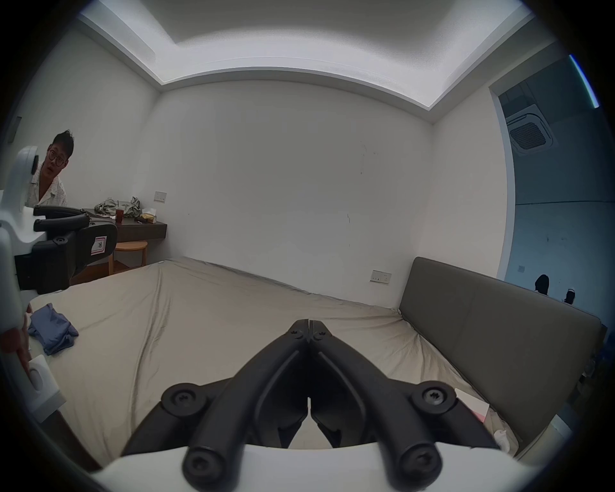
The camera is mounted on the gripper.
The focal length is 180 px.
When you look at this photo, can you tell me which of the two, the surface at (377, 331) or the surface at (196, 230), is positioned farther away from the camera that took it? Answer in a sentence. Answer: Looking at the surface at (377, 331) and the surface at (196, 230), the one further back is the surface at (196, 230).
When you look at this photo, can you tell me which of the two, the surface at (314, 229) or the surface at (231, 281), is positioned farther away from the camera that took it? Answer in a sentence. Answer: Looking at the surface at (314, 229) and the surface at (231, 281), the one further back is the surface at (314, 229).
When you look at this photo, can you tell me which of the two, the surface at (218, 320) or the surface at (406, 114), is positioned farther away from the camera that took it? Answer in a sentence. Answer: Looking at the surface at (218, 320) and the surface at (406, 114), the one further back is the surface at (406, 114).
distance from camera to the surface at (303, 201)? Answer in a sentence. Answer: The surface at (303, 201) is at a depth of 1.4 metres.
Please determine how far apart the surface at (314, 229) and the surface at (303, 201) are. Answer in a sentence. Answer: The distance of the surface at (314, 229) from the surface at (303, 201) is about 0.2 metres.
